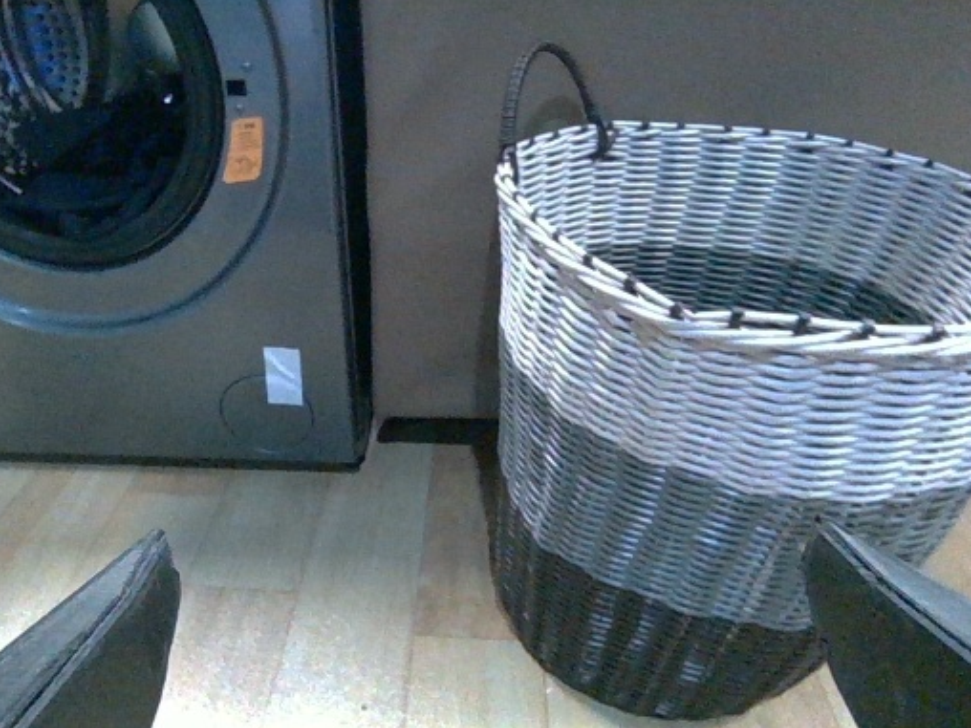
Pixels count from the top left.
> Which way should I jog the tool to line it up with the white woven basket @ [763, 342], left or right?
right
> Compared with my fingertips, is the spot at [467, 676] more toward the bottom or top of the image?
bottom
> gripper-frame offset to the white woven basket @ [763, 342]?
19.1 cm right, then 13.1 cm down, then 30.5 cm forward
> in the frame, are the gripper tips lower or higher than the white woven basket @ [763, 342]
lower
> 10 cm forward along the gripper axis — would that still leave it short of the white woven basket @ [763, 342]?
yes
